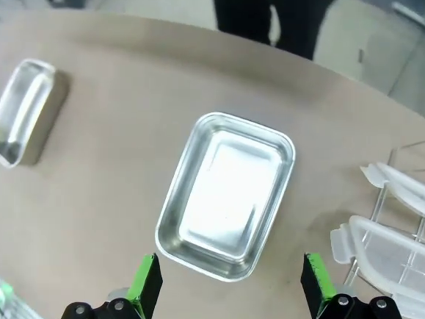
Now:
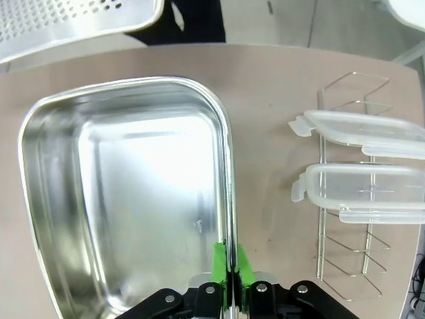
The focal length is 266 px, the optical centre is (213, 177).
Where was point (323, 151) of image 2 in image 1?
[378, 207]
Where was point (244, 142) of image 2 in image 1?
[306, 171]
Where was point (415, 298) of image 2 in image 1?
out of view
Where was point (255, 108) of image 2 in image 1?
[329, 141]
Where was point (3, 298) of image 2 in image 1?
out of view
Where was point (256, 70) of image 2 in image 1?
[342, 103]
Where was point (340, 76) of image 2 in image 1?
[419, 141]
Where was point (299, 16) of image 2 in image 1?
[385, 74]
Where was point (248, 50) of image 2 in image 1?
[341, 81]
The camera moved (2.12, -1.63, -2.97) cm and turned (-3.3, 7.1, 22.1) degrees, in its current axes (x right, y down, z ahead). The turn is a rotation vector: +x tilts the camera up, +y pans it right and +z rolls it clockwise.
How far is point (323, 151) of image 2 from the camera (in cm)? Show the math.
Match in image 1: (378, 207)
Lens distortion: too large to triangulate
Depth ≈ 38.5 cm
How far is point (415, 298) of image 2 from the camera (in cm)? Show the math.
Match in image 1: out of view, so can't triangulate
Depth ≈ 110.7 cm
